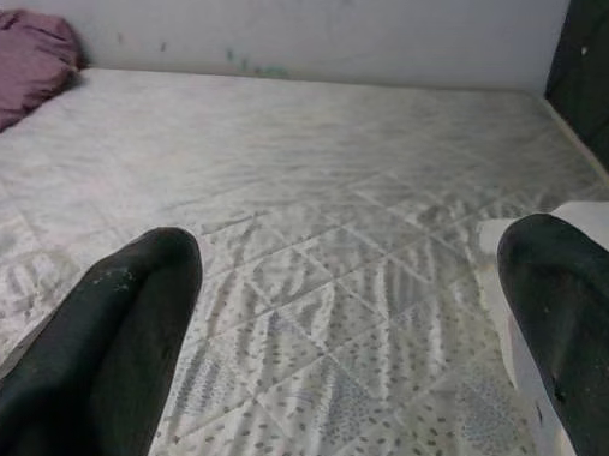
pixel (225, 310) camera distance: 0.615 meters.
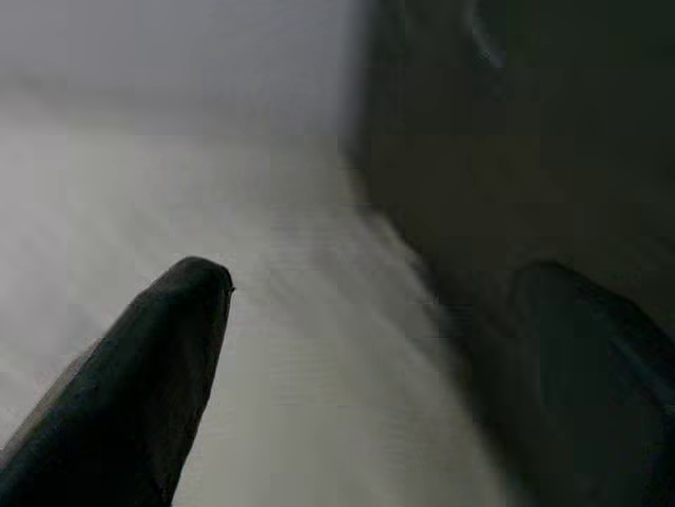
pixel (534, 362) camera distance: 0.094 meters.
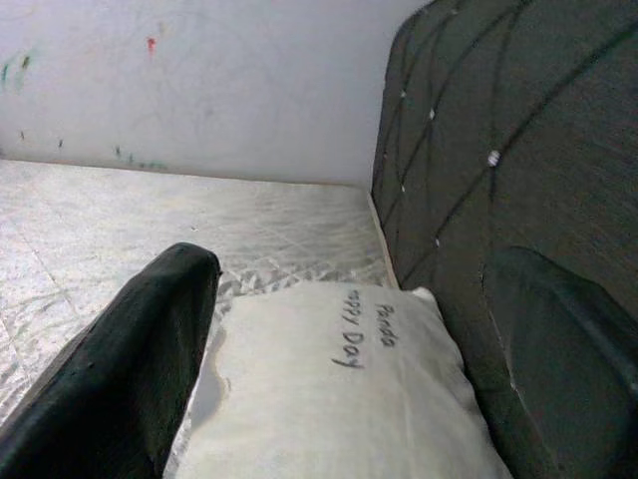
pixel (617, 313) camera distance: 0.069 meters.
